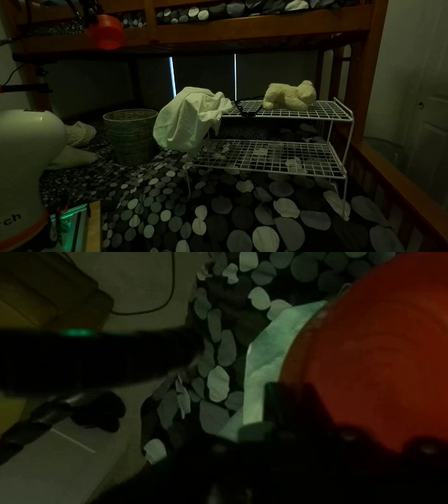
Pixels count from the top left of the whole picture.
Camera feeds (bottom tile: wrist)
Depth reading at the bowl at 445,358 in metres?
0.203 m

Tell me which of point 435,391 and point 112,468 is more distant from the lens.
point 112,468

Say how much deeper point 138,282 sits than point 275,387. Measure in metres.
1.703 m

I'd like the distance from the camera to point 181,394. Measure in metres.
1.212 m

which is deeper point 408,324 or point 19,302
point 19,302

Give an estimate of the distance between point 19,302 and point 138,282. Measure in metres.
0.454 m

